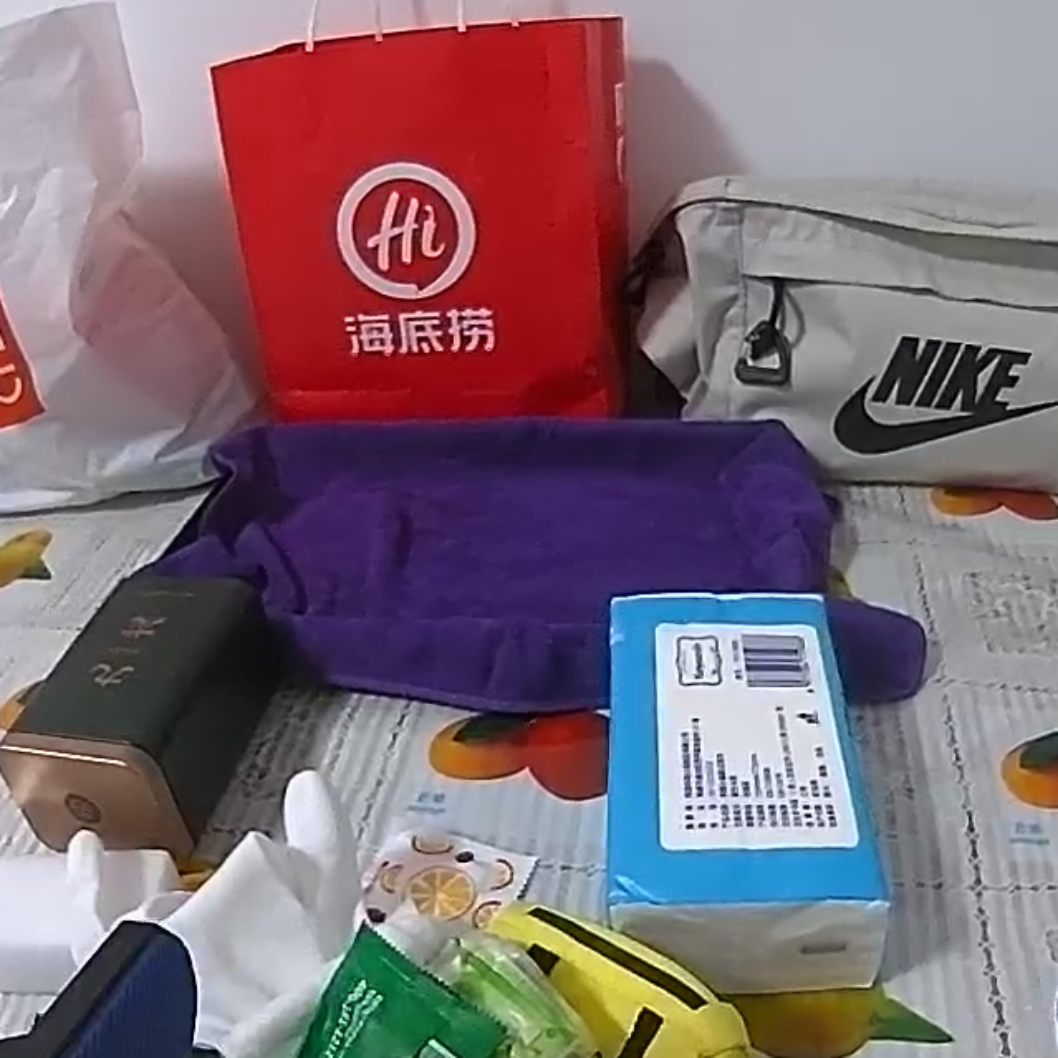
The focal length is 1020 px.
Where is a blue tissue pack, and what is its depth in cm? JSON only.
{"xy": [740, 833], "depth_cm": 32.2}
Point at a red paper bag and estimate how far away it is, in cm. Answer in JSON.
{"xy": [428, 191], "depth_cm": 54.1}
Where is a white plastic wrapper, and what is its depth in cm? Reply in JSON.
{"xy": [60, 363], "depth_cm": 52.9}
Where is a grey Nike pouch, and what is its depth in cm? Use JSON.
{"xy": [934, 333], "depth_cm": 55.6}
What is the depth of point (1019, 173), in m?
0.628
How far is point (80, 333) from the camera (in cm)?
51.9
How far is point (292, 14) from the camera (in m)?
0.580
